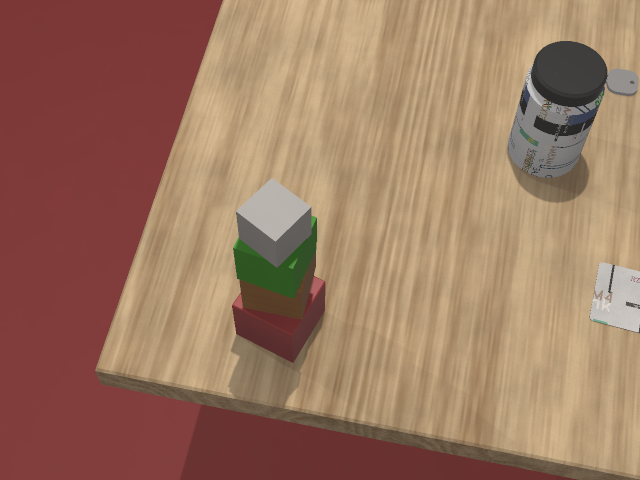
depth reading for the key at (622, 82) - 89.3 centimeters.
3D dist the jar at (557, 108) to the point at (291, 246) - 25.6 centimeters.
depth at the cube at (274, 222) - 62.2 centimeters.
